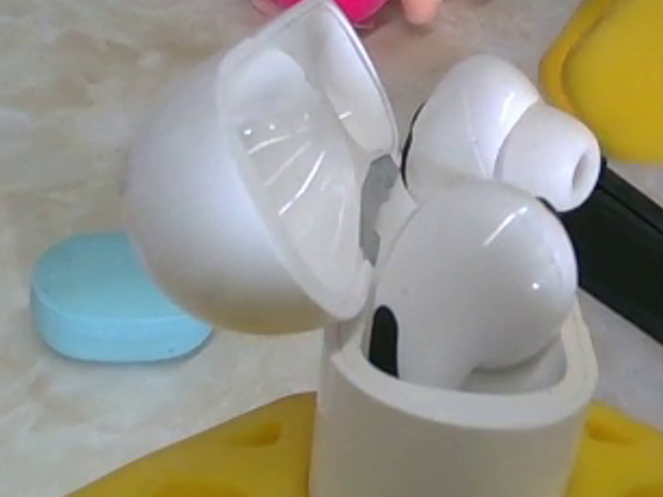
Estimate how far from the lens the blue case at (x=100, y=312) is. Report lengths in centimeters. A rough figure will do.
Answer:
approximately 26 centimeters
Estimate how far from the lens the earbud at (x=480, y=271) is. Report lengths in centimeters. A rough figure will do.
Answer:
approximately 6 centimeters
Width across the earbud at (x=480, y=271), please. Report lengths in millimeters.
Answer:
approximately 15 millimeters
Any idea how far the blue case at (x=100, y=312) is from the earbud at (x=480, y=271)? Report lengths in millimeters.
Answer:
approximately 226 millimeters
